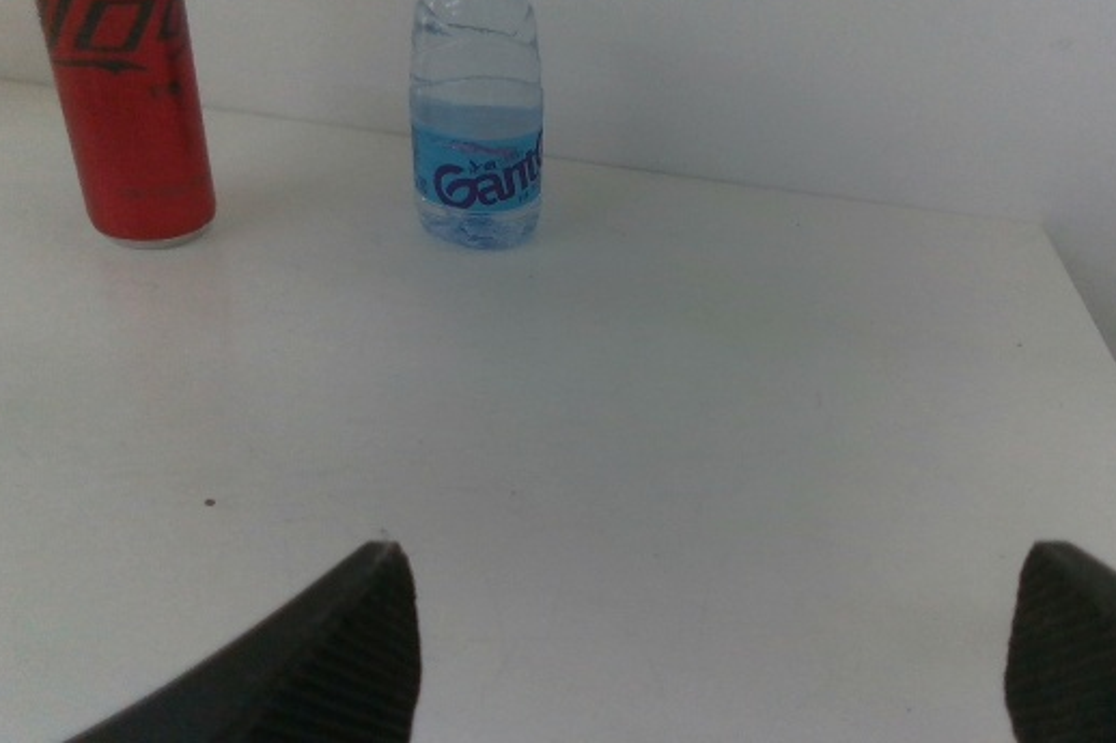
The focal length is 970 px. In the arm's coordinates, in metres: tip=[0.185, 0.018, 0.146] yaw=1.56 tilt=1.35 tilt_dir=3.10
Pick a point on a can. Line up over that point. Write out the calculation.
Can: pixel (121, 100)
Going straight down, the gripper lands: below the image
Error right in the image ≈ -0.236 m
Error up in the image ≈ 0.334 m
Image right, in the arm's axes = (cos(yaw), sin(yaw)) = (cos(1.56), sin(1.56)) = (0.011, 1.000)
Image up, in the arm's axes = (-sin(yaw), cos(yaw)) = (-1.000, 0.011)
Move = error right × image right + error up × image up = -0.236 × (0.011, 1.000) + 0.334 × (-1.000, 0.011) = (-0.337, -0.232) m
New position = tip + move = (0.185, 0.018) + (-0.337, -0.232) = (-0.152, -0.214) m
Distance to move = √((-0.337)² + (-0.232)²) = 0.409 m
Lined up before moving (within 0.02 m)? 0.409 ≥ 0.02, so no
